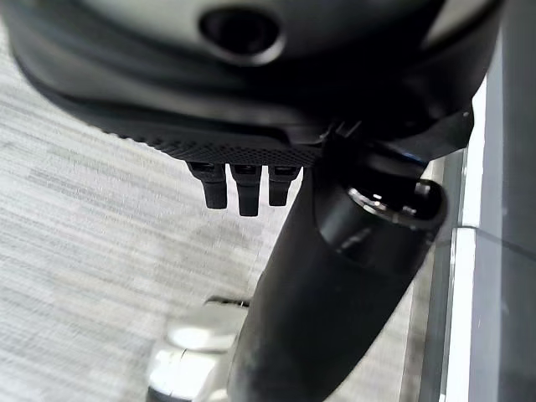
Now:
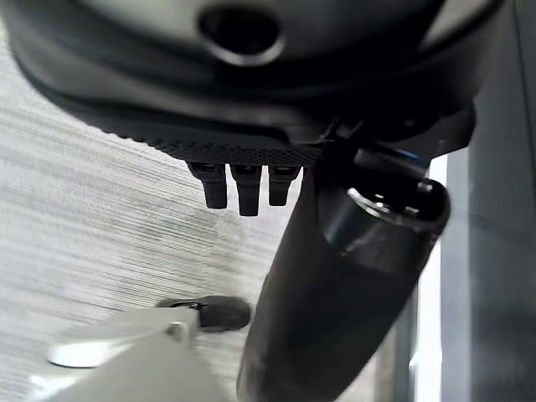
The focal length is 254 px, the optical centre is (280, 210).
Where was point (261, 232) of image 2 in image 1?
hidden
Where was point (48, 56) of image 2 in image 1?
on the gripper
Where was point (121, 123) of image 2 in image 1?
on the gripper
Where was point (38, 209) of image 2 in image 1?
[106, 200]
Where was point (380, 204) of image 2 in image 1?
on the gripper
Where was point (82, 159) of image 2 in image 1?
[146, 160]
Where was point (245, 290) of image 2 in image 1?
hidden
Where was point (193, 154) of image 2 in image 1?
on the gripper
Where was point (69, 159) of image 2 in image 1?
[135, 159]
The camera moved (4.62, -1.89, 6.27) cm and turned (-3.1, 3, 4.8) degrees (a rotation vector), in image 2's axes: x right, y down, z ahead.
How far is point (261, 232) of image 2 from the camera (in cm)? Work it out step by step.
Match in image 1: hidden, so can't triangulate
Depth by eye ≈ 59.7 cm
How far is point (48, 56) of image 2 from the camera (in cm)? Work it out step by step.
Match in image 1: it moves with the camera, so can't triangulate
Depth by eye ≈ 4.8 cm
